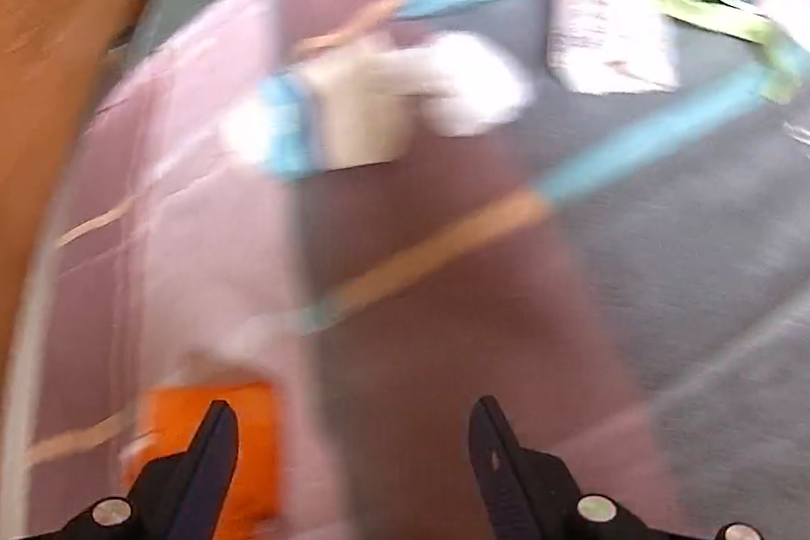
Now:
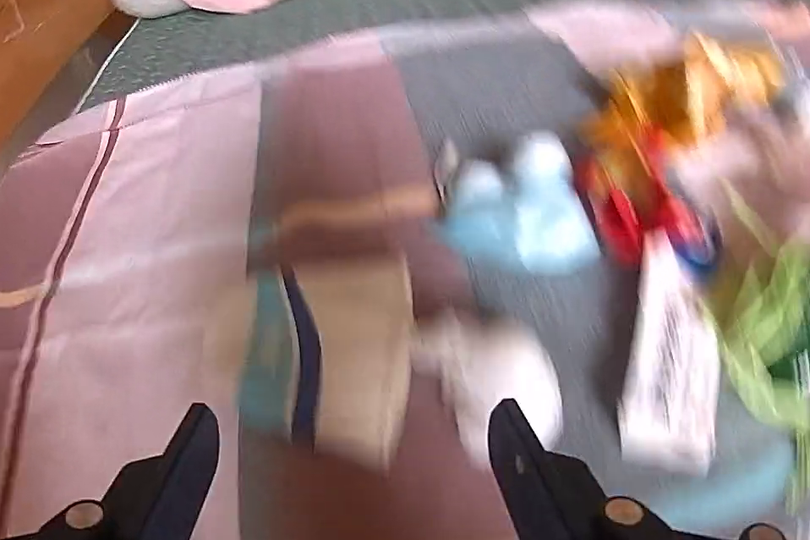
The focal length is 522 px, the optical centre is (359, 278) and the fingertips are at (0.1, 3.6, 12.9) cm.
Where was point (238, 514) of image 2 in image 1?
[291, 257]
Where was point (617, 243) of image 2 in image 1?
out of view
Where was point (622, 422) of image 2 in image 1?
[565, 71]
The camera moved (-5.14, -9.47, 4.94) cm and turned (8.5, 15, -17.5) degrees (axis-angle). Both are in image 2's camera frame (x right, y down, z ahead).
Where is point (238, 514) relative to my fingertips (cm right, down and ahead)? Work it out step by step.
Match in image 1: (291, 257)
Lens distortion: too large to triangulate
Estimated depth ~ 20.4 cm
Right of the camera ~ -5.2 cm
Down from the camera ~ 10.2 cm
From the fingertips = (right, down, depth) - fingertips = (-5.2, 10.2, 20.4) - (0.1, 3.6, 12.9) = (-5.3, 6.6, 7.5) cm
Between the fingers? no
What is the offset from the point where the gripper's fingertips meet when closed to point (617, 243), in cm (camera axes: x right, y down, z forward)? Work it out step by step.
Match in image 1: out of view, so can't triangulate
Estimated depth ~ 22.5 cm
Right of the camera ~ 12.2 cm
Down from the camera ~ -1.7 cm
From the fingertips = (right, down, depth) - fingertips = (12.2, -1.7, 22.5) - (0.1, 3.6, 12.9) = (12.1, -5.3, 9.6) cm
Between the fingers? no
